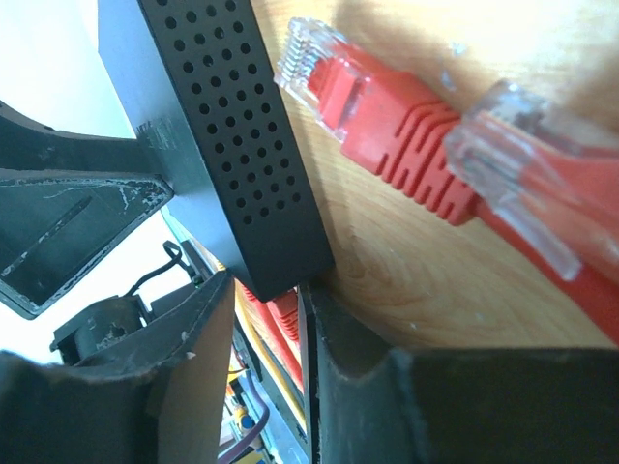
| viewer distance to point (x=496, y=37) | 5.1 cm. |
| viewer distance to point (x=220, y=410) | 9.8 cm. |
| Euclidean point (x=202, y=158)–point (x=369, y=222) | 4.5 cm. |
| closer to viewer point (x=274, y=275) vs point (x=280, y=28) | Point (x=280, y=28). |
